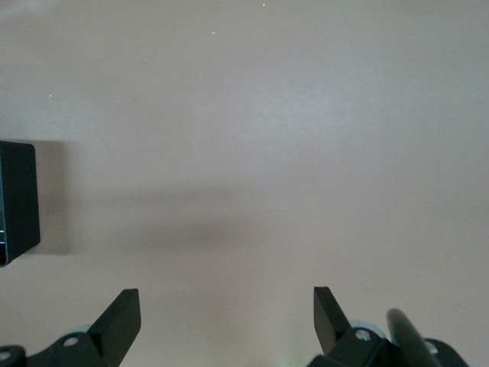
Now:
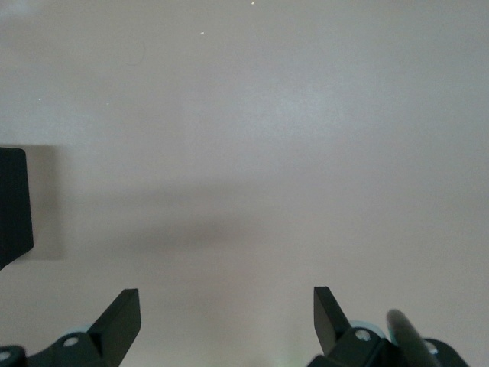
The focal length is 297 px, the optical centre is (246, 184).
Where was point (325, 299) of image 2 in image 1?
on the gripper
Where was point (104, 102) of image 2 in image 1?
[114, 99]
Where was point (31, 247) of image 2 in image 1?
[38, 242]
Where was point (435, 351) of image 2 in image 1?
on the gripper
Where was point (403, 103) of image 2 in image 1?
[410, 106]
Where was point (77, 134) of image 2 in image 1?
[86, 130]
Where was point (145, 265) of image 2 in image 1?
[151, 263]
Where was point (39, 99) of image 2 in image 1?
[50, 96]
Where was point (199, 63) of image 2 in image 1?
[210, 63]
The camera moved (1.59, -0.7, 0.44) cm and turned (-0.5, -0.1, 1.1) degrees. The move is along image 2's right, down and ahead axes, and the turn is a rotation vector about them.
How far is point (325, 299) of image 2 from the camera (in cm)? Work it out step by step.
Match in image 1: it moves with the camera, so can't triangulate
Estimated depth ≈ 13.6 cm
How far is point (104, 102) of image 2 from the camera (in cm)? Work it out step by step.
Match in image 1: (114, 99)
Lens distortion: small
With the camera's turn undone = (114, 99) rotated by (0.5, 0.1, -1.1) degrees = (113, 99)
Disparity in x = 113 - 104 = 9 px, too small to triangulate
Estimated depth ≈ 61.0 cm
